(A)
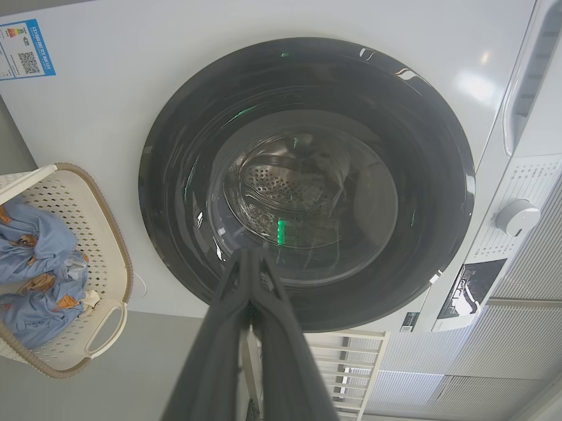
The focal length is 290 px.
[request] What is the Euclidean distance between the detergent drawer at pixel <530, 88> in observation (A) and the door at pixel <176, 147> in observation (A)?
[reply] Approx. 16.7 inches
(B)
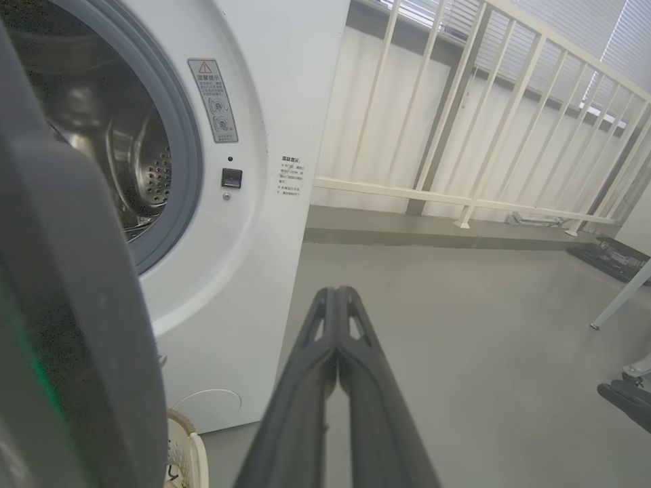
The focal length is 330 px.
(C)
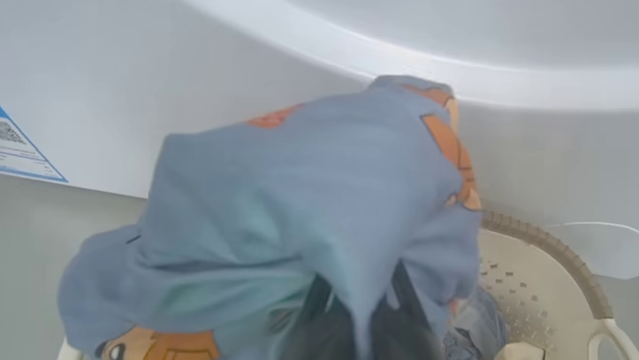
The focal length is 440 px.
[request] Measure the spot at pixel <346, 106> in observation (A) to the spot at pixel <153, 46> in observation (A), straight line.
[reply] Approx. 9.4 inches
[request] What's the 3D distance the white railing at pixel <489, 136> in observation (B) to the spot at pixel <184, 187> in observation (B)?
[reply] Approx. 55.2 inches
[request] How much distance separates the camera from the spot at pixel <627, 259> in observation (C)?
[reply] Approx. 13.6 inches
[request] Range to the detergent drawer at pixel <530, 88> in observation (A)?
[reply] Approx. 13.2 inches
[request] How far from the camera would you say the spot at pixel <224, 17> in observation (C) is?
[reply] Approx. 6.8 inches
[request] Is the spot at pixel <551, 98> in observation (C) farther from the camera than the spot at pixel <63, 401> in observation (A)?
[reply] No
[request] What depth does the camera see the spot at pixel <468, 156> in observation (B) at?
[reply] Approx. 55.7 inches
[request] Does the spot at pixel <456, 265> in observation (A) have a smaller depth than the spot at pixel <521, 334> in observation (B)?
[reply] Yes
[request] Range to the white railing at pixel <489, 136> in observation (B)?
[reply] Approx. 54.6 inches
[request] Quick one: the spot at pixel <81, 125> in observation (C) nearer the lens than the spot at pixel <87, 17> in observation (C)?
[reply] No
